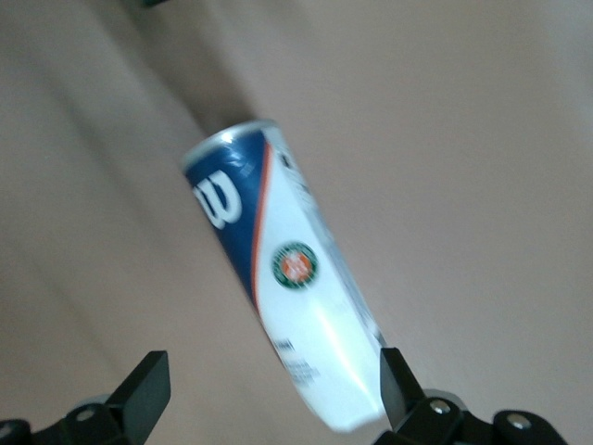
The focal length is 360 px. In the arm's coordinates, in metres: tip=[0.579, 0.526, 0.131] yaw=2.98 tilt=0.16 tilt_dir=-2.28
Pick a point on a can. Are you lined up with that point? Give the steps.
Can: at (278, 316)
Going straight down, the gripper lands at: (272, 321)
Error right in the image ≈ 0.004 m
Error up in the image ≈ 0.003 m
Image right, in the arm's axes = (cos(yaw), sin(yaw)) = (cos(2.98), sin(2.98)) = (-0.987, 0.161)
Image up, in the arm's axes = (-sin(yaw), cos(yaw)) = (-0.161, -0.987)
Move = error right × image right + error up × image up = 0.004 × (-0.987, 0.161) + 0.003 × (-0.161, -0.987) = (-0.004, -0.002) m
New position = tip + move = (0.579, 0.526) + (-0.004, -0.002) = (0.575, 0.524) m
Distance to move = √((-0.004)² + (-0.002)²) = 0.004 m
Lined up (within 0.02 m)? 0.004 < 0.02, so yes
